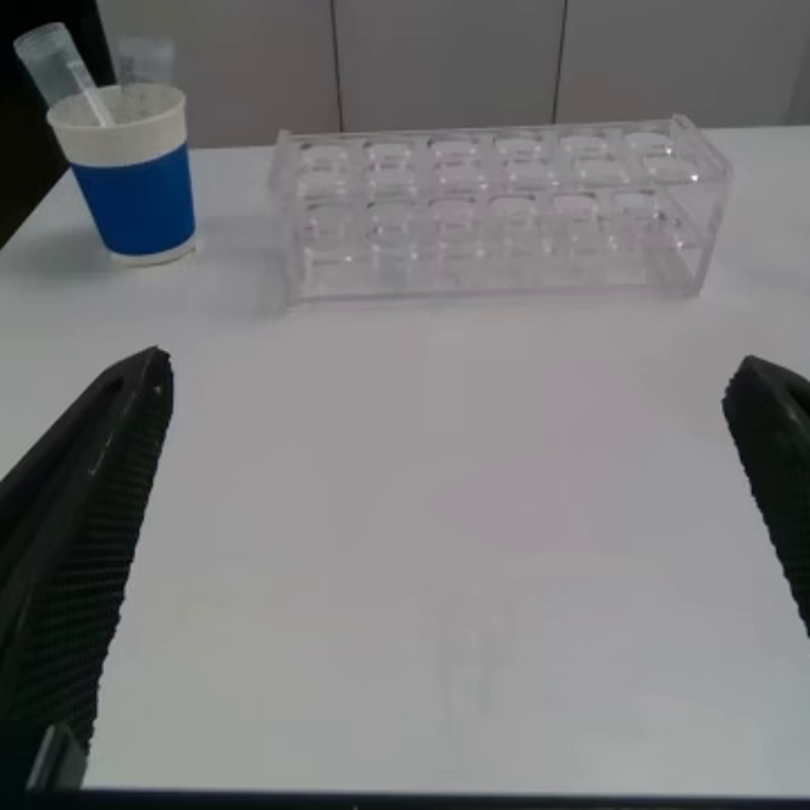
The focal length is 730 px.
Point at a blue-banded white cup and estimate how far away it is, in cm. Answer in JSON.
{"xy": [127, 156], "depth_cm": 40.6}
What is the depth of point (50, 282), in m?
0.450
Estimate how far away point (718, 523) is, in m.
0.288
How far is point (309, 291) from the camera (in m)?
0.414
